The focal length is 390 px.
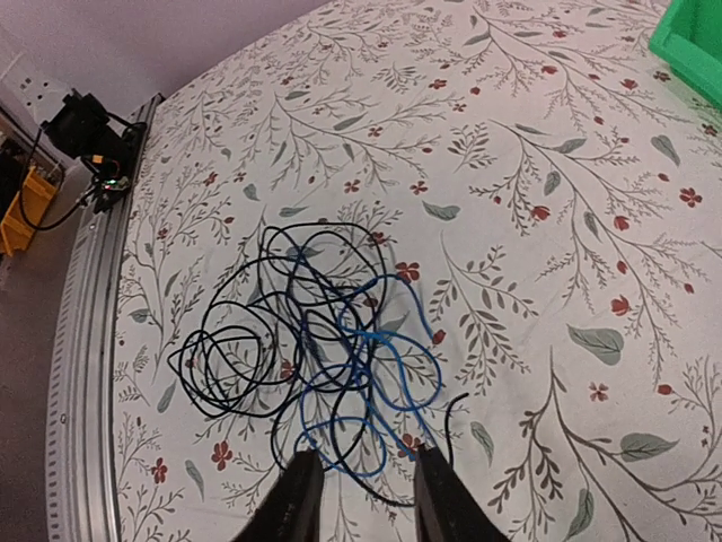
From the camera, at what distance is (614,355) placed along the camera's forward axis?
16.7 cm

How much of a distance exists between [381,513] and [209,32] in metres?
0.76

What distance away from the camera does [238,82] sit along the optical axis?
493mm

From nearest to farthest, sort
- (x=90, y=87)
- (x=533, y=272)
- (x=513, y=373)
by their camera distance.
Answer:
(x=513, y=373) → (x=533, y=272) → (x=90, y=87)

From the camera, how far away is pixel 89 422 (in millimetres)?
275

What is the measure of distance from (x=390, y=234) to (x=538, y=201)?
0.10m

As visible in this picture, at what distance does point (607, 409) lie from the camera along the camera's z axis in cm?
15.6

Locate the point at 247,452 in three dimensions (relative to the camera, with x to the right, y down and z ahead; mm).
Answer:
(-71, 114, 213)

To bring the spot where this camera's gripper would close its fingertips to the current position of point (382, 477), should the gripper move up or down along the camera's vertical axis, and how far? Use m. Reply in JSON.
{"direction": "down", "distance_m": 0.056}

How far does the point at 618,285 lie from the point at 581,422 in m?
0.08

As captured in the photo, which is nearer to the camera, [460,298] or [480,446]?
[480,446]

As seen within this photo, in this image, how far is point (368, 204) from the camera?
278 mm

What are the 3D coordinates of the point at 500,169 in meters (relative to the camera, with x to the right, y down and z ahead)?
(0.096, -0.069, 0.251)

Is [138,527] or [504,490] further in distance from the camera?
[138,527]

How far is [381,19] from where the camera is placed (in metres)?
0.45

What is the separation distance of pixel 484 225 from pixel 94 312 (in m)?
0.40

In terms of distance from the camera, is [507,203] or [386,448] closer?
[386,448]

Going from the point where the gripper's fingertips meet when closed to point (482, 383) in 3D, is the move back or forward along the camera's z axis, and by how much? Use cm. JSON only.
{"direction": "forward", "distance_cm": 9.5}

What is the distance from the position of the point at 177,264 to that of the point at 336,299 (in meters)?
0.18

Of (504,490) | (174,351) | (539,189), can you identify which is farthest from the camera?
(174,351)

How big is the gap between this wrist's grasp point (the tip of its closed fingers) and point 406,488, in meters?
0.10

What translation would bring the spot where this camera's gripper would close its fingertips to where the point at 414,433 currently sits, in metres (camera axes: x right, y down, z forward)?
(0.026, 0.033, 0.094)

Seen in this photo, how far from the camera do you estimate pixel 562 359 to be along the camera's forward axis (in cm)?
17.7

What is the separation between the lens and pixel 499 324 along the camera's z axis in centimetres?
20.0

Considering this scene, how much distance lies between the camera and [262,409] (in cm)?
22.6

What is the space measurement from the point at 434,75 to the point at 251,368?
304mm

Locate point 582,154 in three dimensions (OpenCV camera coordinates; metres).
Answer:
(0.155, -0.080, 0.232)
